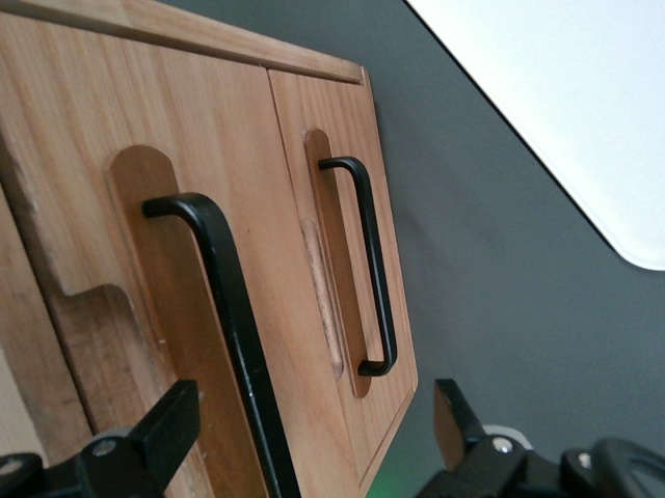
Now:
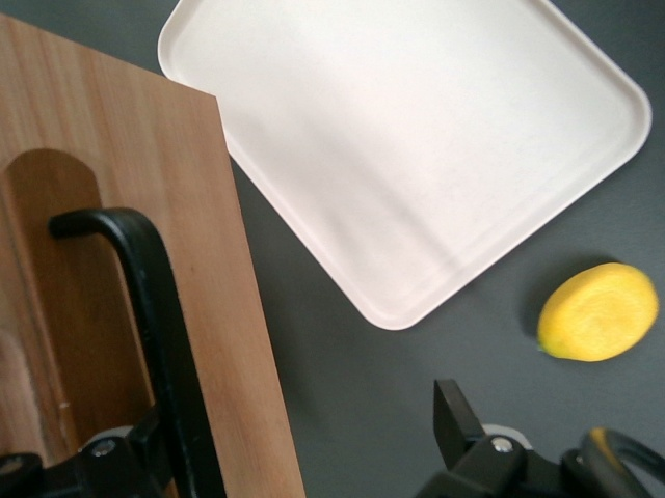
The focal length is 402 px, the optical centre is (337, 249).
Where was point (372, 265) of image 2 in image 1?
[636, 194]
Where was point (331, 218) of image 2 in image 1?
[588, 137]
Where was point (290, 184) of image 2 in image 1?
[534, 95]
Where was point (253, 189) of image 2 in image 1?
[479, 103]
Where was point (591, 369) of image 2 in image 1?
out of view
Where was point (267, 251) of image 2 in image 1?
[489, 177]
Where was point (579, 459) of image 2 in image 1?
on the gripper
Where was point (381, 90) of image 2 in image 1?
out of view
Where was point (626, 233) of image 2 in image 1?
out of view
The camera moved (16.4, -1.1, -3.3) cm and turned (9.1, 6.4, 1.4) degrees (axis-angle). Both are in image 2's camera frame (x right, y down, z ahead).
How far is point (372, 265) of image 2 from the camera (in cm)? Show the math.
In image 1: (636, 194)
Lens distortion: small
Corrected for the turn = (636, 194) rotated by (-9.1, -6.4, -1.4) degrees = (568, 254)
Disparity in x = 568 - 372 = 196 px
Pixels from centre = 568 - 337 = 231 px
Depth = (focal length · move right - pixels from centre · move ahead) / disparity = (402 · 16.4 - 231 · (-3.3)) / 196 = (6592.8 - (-762.3)) / 196 = 7355.1 / 196 = 37.5 cm
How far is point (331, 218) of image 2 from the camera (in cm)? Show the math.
In image 1: (588, 137)
Lens distortion: small
Corrected for the turn = (588, 137) rotated by (-9.1, -6.4, -1.4) degrees = (521, 203)
Disparity in x = 521 - 331 = 190 px
Pixels from centre = 521 - 337 = 184 px
Depth = (focal length · move right - pixels from centre · move ahead) / disparity = (402 · 16.4 - 184 · (-3.3)) / 190 = (6592.8 - (-607.2)) / 190 = 7200 / 190 = 37.9 cm
